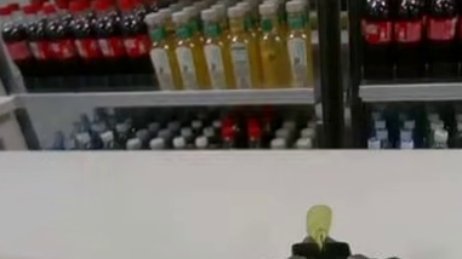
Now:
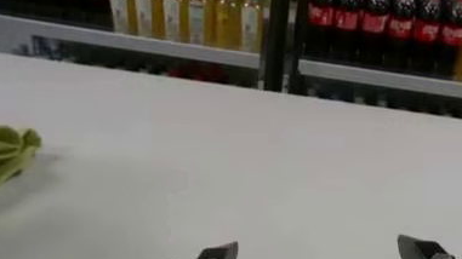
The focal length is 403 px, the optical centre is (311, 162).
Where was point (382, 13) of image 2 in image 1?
[450, 16]
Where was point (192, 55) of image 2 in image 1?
[241, 100]
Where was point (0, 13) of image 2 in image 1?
[54, 92]
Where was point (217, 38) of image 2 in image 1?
[265, 77]
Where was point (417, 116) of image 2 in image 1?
out of view
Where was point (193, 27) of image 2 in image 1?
[238, 70]
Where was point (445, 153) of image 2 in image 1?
out of view
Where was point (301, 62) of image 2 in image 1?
[361, 88]
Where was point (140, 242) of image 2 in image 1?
out of view
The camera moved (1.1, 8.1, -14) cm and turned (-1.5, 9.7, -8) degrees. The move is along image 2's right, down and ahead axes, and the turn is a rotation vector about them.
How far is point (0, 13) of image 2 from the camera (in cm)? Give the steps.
Same point in image 1: (54, 92)
Lens distortion: small
Corrected for the turn = (54, 92) rotated by (1.5, -9.7, 8) degrees = (-41, 25)
Shift in x = -41 − 0 = -41 px
Pixels from centre = -41 − 311 = -352 px
Depth = (focal length × move right − pixels from centre × move ahead) / shift = (403 × 1.1 − (-352) × (-14)) / (-41) = (443.3 − 4928) / (-41) = -4484.7 / (-41) = 109.4 cm
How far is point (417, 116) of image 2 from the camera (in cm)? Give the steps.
Same point in image 1: out of view, so can't triangulate
Depth ≈ 62.6 cm
